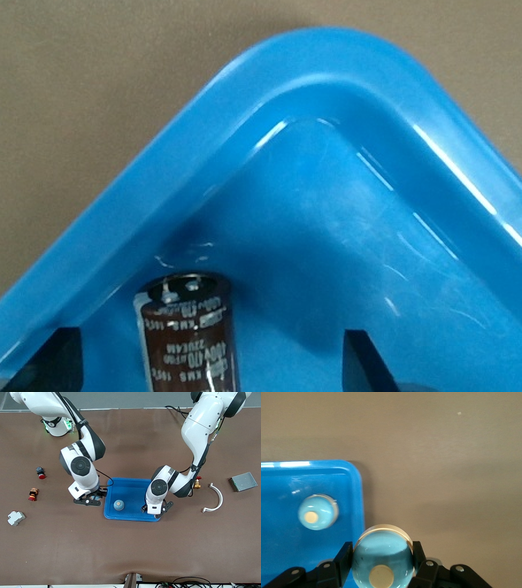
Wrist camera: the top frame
Q: Which side would I find the tray @ (330, 56) on relative to my fingers, left or right?
A: right
Q: which way in the cam pic up or down so the jaws face the tray @ (330, 56)
A: up
Q: you're the gripper. is the brown capacitor @ (192, 359) less than 1 inch from your fingertips?
A: no
